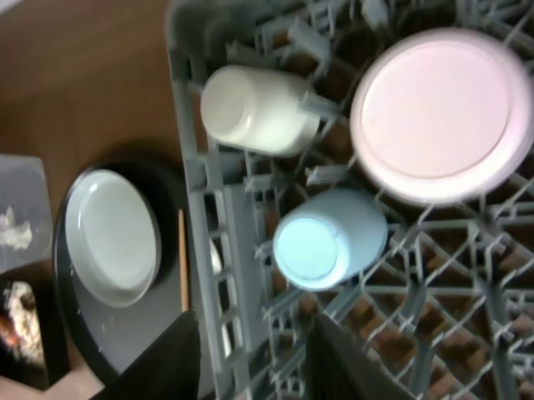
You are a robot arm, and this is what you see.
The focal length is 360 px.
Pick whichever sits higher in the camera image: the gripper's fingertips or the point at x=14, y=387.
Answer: The gripper's fingertips.
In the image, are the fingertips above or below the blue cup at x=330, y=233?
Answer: Below.
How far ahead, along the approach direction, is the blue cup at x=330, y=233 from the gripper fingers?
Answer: 0.136 m.
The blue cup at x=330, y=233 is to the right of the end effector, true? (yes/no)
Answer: Yes.
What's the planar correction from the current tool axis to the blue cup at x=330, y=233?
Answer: Right by 0.051 m, down by 0.049 m.
